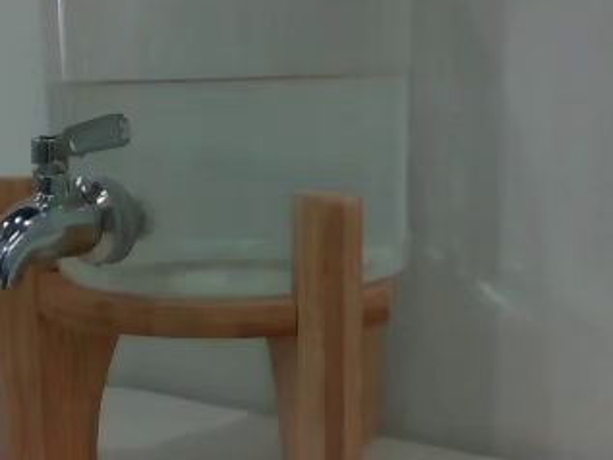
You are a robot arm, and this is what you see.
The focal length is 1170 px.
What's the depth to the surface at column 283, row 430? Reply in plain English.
Somewhere near 44.2 centimetres.
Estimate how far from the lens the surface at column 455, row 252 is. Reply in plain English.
Maybe 57.7 centimetres.
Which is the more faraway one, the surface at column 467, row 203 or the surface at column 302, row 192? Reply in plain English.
The surface at column 467, row 203 is deeper.
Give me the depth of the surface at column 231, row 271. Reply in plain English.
Around 44.5 centimetres.
